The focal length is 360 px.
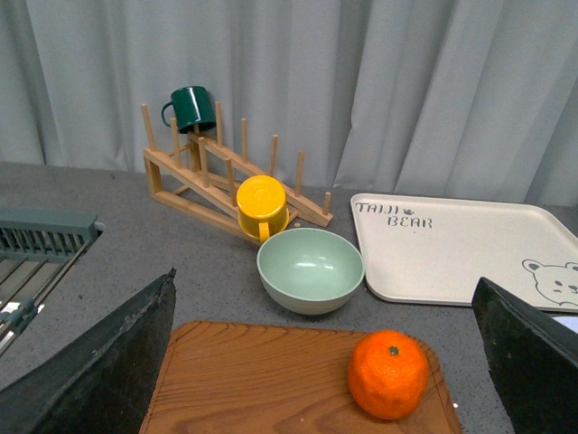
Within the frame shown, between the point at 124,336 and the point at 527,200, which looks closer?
the point at 124,336

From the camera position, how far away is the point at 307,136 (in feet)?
2.25

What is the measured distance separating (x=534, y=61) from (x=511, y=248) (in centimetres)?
31.5

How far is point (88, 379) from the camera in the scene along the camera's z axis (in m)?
0.06

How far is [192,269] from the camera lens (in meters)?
0.52

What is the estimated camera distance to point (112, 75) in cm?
66.7

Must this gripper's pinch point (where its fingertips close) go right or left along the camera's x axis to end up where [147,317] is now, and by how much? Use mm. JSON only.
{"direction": "left", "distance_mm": 42}

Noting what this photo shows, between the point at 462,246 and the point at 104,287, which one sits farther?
the point at 462,246

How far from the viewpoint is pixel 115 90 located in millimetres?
683

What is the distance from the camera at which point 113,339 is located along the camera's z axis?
71mm

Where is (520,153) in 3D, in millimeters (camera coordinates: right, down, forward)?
(446, -133, 687)

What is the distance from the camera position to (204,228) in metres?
0.61

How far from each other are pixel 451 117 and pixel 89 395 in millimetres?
701

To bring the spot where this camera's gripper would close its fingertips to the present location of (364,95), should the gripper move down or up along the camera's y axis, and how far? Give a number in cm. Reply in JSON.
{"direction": "up", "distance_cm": 23.8}

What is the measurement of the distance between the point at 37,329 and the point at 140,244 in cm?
18.0

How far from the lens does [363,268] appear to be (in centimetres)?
45.5

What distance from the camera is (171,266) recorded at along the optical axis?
52.3cm

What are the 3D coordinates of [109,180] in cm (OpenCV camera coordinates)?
(-36.4, -8.5, 72.9)

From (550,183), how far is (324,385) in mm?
678

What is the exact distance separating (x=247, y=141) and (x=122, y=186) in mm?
265

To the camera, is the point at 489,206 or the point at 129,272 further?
the point at 489,206

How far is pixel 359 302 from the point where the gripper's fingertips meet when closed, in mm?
406

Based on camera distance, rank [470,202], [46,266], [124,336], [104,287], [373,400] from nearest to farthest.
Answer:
[124,336] → [373,400] → [104,287] → [46,266] → [470,202]

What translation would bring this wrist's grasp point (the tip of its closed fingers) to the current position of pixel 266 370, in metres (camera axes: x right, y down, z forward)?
(-0.033, 0.138, 0.279)

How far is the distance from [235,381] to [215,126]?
469mm

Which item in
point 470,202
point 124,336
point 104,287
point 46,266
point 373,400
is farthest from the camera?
point 470,202

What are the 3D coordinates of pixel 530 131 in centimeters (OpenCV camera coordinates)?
(44.8, -16.8, 66.1)
